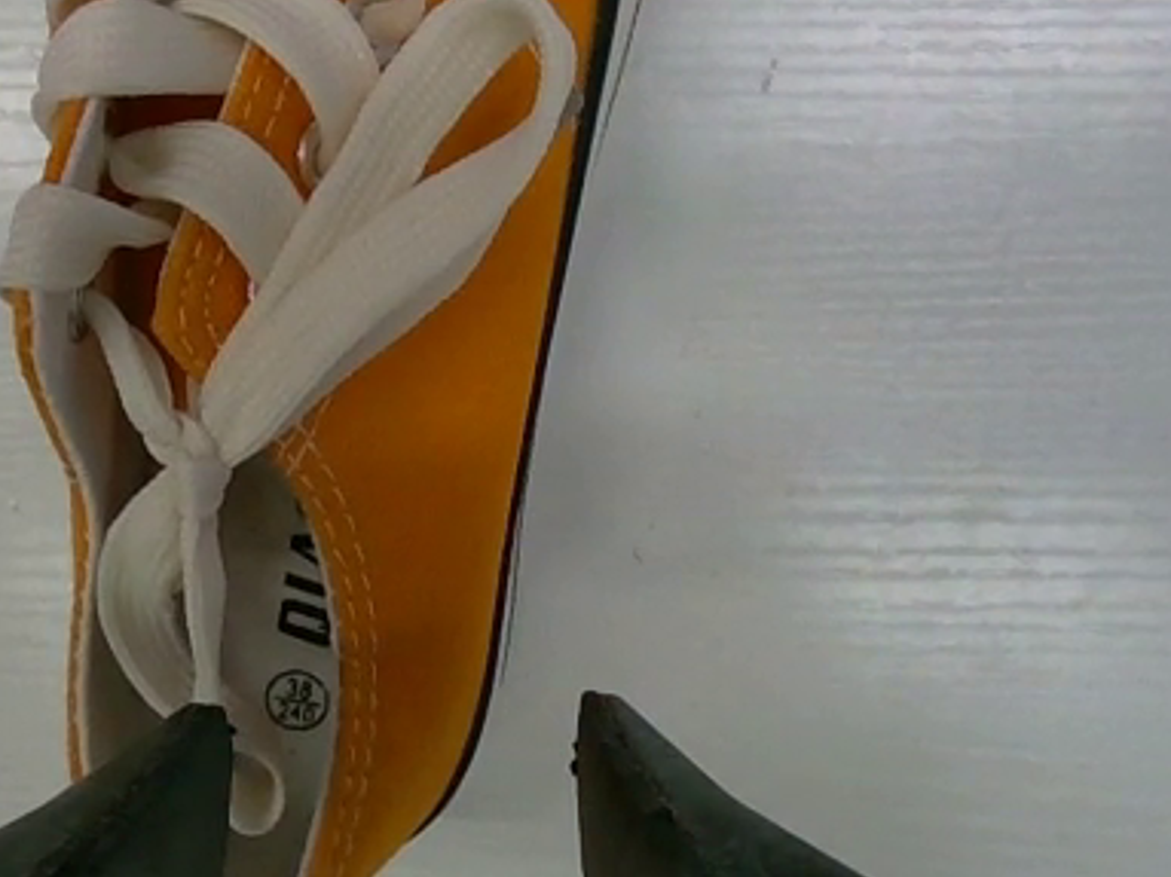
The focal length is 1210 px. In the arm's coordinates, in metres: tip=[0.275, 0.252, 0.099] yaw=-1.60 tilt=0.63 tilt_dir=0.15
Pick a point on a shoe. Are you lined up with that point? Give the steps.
Shoe: pixel (285, 261)
Where the gripper would land if it went straight down: (417, 692)
Offset right in the image ≈ -0.011 m
Offset up in the image ≈ 0.056 m
Image right, in the arm's axes = (cos(yaw), sin(yaw)) = (cos(-1.60), sin(-1.60)) = (-0.029, -1.000)
Image up, in the arm's axes = (-sin(yaw), cos(yaw)) = (1.000, -0.029)
Move = offset right · image right + offset up · image up = -0.011 · (-0.029, -1.000) + 0.056 · (1.000, -0.029) = (0.056, 0.009) m
Goal = tip + move = (0.275, 0.252) + (0.056, 0.009) = (0.331, 0.261) m
Distance to move = √(0.056² + 0.009²) = 0.057 m
Lined up (within 0.02 m)? 0.057 ≥ 0.02, so no
